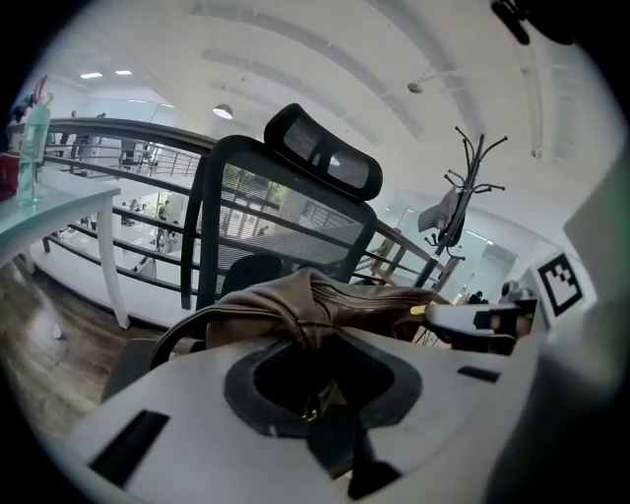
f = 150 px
camera-to-spot at pixel [181, 300] distance	0.652m
depth reading for the spot at pixel [429, 318]	0.135m
lens-to-spot at pixel [277, 156] distance	0.309m
point-to-point distance the spot at pixel [429, 318]–the spot at pixel [181, 300]	1.051m
range to the spot at pixel [292, 132]	0.295m
